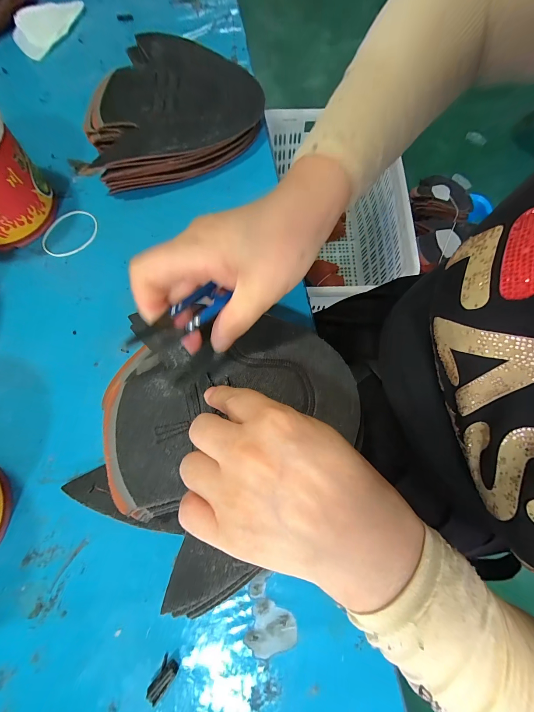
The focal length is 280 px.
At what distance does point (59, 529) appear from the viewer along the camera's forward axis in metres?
0.227

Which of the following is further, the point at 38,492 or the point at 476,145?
the point at 476,145

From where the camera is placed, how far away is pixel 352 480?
135 millimetres

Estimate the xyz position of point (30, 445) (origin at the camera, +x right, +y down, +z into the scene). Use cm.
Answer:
(-19.8, 7.5, 24.3)

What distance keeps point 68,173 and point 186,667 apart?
478mm

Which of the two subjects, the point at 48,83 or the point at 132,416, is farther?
the point at 48,83

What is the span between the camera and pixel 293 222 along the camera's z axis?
167 mm

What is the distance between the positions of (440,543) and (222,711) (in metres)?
0.197

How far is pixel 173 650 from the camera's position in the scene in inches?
7.92

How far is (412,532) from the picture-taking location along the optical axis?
0.127 metres

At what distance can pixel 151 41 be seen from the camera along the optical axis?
0.335 m

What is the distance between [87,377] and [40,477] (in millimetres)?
88

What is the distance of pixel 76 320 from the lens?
27.6 centimetres

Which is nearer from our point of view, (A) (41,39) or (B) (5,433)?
(B) (5,433)

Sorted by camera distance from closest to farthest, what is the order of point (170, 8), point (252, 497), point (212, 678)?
1. point (252, 497)
2. point (212, 678)
3. point (170, 8)

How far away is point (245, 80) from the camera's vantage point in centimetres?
33.1

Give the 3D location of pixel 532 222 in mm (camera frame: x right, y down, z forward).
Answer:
(134, -67, 138)

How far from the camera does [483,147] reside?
127.1 cm

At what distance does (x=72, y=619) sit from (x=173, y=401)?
0.565 feet

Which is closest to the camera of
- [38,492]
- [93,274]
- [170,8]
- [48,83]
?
[38,492]

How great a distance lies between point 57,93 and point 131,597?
567 millimetres

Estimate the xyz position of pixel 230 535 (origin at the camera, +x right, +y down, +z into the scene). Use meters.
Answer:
(-0.017, 0.085, 0.134)

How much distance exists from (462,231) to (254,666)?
1010mm
